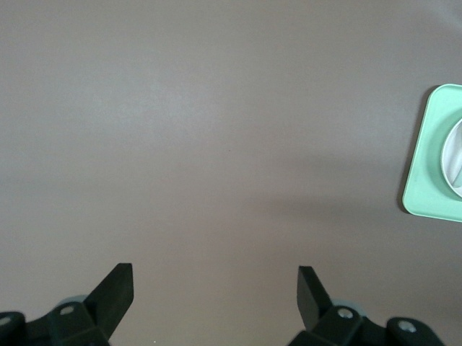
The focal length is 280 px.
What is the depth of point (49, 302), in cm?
64.6
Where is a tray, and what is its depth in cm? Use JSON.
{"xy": [429, 197], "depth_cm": 57.6}
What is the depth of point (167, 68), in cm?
56.0
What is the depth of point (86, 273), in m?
0.63
